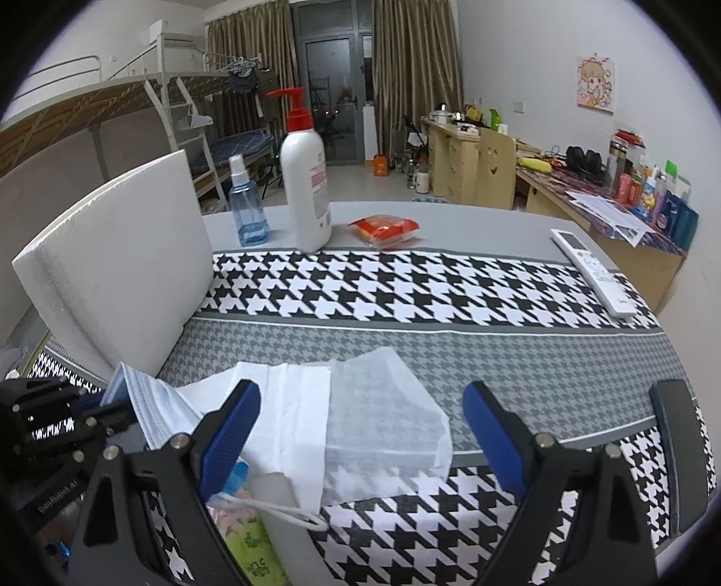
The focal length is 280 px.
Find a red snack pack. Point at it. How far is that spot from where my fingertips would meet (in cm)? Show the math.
Where the fingertips would meet: at (363, 383), depth: about 12.9 cm
Red snack pack: at (379, 231), depth: about 32.2 cm
Ahead = object depth - fingertip depth = 32.2 - 12.9 = 19.3 cm
Right of the fingertips: about 2.0 cm
Down from the fingertips: about -12.7 cm
Distance = sqrt(ahead^2 + right^2 + down^2) = sqrt(19.3^2 + 2.0^2 + (-12.7)^2) = 23.2 cm
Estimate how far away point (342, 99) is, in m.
2.930
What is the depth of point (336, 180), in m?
2.990
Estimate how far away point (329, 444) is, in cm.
16.0
